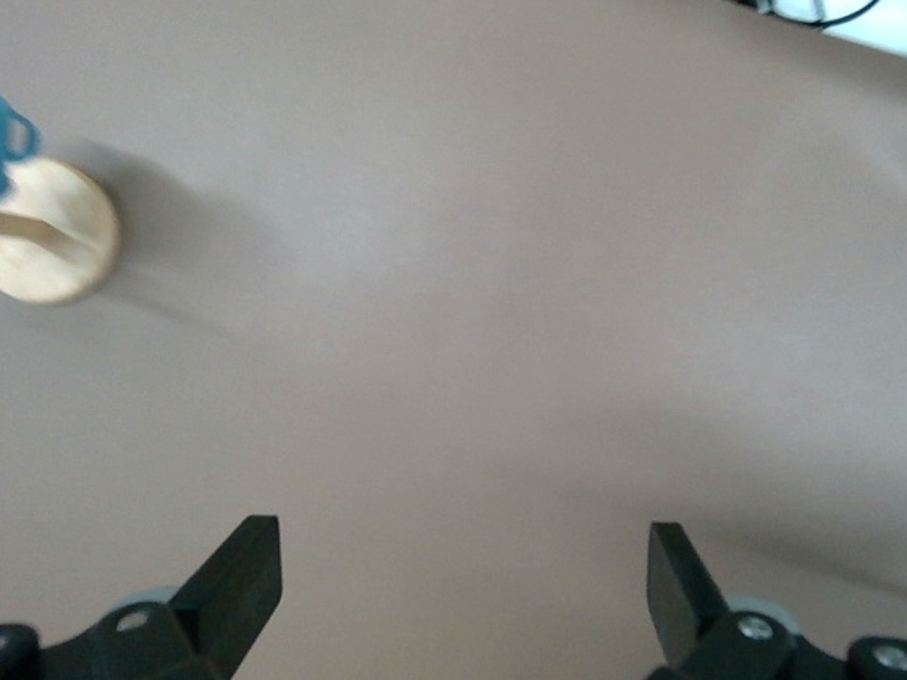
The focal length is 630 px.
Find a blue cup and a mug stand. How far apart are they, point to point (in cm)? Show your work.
Blue cup: pixel (8, 134), depth ≈ 44.9 cm
Mug stand: pixel (52, 231), depth ≈ 55.9 cm
Gap across the image ≈ 7.3 cm
Depth gap = 55.9 - 44.9 = 11.0 cm
Total distance = √(gap across the image² + depth gap²) = √(7.3² + 11.0²) = 13.2 cm
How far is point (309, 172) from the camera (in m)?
0.570
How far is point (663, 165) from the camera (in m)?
0.569
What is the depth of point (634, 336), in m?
0.573
